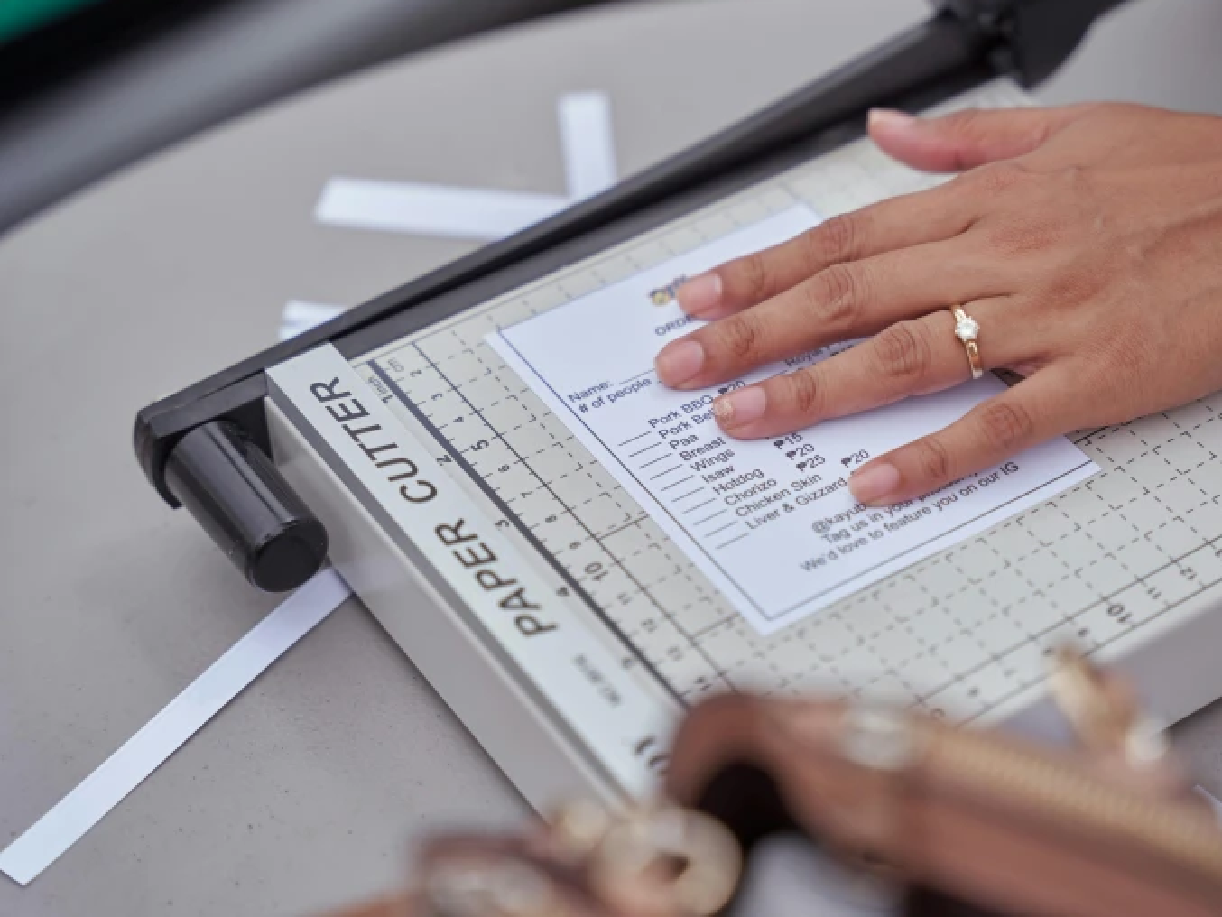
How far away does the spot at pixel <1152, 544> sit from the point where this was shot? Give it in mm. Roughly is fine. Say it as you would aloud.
Six hundred sixteen millimetres.
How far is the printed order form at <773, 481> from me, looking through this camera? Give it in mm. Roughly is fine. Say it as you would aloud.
Six hundred thirty-four millimetres.
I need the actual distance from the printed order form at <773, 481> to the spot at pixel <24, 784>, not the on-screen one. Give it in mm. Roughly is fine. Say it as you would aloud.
Two hundred twenty-three millimetres.
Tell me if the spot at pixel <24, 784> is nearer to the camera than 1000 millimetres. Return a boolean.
True
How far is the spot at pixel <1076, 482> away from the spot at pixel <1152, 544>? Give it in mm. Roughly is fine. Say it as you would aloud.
Thirty-one millimetres.
